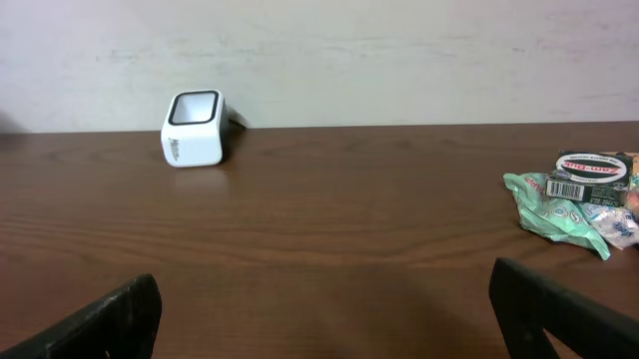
Prompt: What's the distance from my viewpoint to the dark pack @ x=591, y=168, in mm? Return JSON.
Response: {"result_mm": 333}

Prompt: Does the white barcode label @ x=565, y=189 lie on the left-hand or right-hand side of the gripper? Return JSON.
Response: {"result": "right"}

Prompt: How far does the TCP still need to travel forward to reach the level of the white barcode label @ x=565, y=189, in mm? Return JSON.
Response: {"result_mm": 227}

